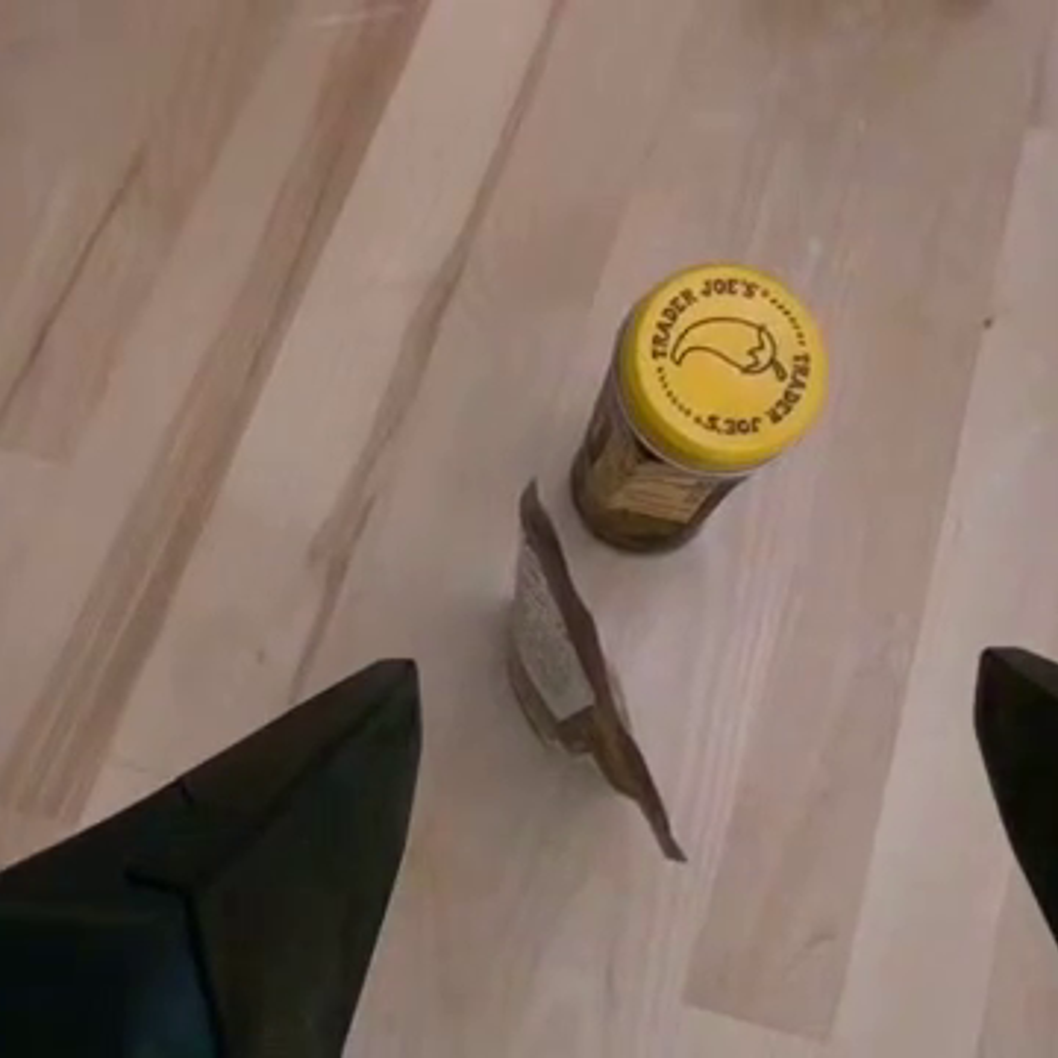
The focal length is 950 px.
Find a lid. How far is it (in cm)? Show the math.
Position in the image: (721, 342)
Edges: (720, 265), (720, 471)
Size in the image = 471 - 265 = 206 px
Actual size ~ 4.9 cm
Distance from the camera = focal length * actual size / size in the image = 950 * 4.9 / 206 = 22.6 cm
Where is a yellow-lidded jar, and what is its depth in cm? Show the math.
Position in the image: (706, 409)
Edges: (617, 338), (750, 471)
Size in the image = sqrt((750 - 617)**2 + (471 - 338)**2) = 188 px
Actual size ~ 4.3 cm
Distance from the camera = focal length * actual size / size in the image = 950 * 4.3 / 188 = 21.7 cm
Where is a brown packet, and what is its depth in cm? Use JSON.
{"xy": [556, 618], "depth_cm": 20.4}
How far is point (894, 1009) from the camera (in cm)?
29.4
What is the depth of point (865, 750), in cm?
31.2
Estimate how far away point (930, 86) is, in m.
0.38
